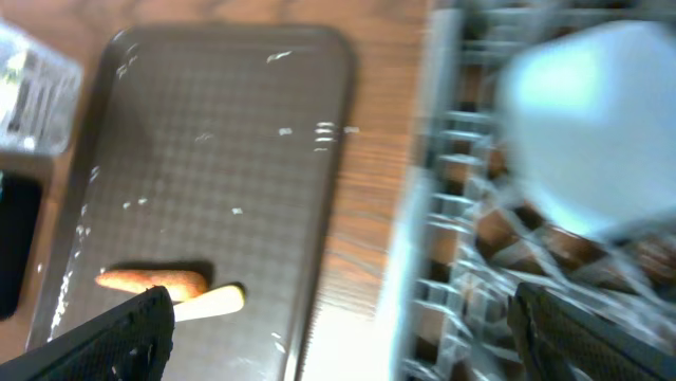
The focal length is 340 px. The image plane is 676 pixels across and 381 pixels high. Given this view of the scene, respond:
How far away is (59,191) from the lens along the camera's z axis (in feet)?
1.310

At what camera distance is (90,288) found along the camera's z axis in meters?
0.365

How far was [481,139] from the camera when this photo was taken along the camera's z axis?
261 mm

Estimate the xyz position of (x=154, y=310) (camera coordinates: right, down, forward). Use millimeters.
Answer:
(-47, 32, 89)

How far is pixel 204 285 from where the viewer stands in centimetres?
32.4

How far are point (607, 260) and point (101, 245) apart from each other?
0.460 meters

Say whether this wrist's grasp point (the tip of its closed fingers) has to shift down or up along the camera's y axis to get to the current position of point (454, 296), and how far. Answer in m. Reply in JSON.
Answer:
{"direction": "down", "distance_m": 0.045}

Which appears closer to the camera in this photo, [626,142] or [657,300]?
[626,142]

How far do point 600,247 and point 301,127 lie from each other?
0.251 m

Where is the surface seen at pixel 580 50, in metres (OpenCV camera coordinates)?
(0.118, -0.067, 0.163)

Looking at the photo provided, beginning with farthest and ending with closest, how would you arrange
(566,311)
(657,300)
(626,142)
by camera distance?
(657,300)
(626,142)
(566,311)

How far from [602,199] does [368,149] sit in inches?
6.89

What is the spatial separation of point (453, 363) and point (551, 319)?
0.684 ft

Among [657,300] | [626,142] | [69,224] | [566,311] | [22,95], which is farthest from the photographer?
[69,224]

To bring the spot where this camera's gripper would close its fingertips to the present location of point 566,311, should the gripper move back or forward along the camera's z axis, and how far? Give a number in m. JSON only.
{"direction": "back", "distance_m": 0.022}

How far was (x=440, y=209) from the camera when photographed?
264 millimetres

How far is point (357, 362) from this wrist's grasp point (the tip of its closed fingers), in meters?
0.219

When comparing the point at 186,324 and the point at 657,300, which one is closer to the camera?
the point at 657,300

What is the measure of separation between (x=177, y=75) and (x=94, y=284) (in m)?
0.241

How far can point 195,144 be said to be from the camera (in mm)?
352

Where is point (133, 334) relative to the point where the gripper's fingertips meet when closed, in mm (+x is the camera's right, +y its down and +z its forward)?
(-47, -1, -15)

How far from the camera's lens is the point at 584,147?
6.36 inches

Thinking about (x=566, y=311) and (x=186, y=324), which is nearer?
(x=566, y=311)

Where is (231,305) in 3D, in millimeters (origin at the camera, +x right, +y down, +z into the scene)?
(-93, 106, 312)

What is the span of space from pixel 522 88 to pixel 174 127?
326 millimetres

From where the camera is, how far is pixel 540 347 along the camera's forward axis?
7.6 cm

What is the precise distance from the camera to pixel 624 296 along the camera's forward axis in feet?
0.734
